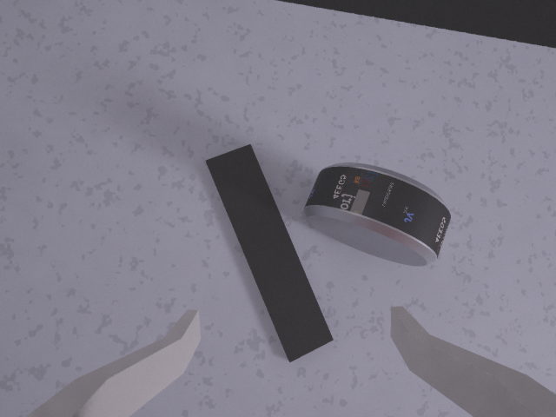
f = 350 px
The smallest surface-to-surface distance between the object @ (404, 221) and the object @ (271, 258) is 0.02 meters.
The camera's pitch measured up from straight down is 12°.
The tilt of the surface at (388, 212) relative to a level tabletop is 14°.
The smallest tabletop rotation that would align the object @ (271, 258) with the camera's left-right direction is 67°.
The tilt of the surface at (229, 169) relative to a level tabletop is 0°.
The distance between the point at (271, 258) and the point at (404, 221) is 0.10 meters.
